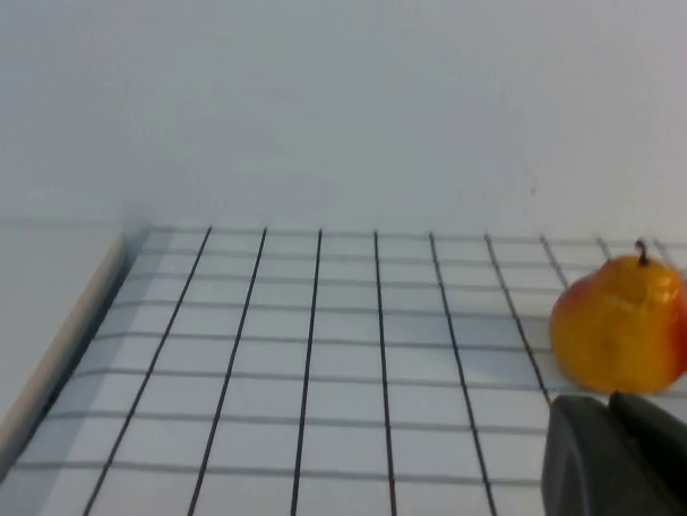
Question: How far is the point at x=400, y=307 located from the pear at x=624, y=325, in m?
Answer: 0.139 metres

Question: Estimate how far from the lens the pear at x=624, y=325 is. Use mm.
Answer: 362 millimetres

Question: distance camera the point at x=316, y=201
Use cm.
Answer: 52.4 centimetres

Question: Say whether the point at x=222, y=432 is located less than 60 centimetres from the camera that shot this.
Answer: yes

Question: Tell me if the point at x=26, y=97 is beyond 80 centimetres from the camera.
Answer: no

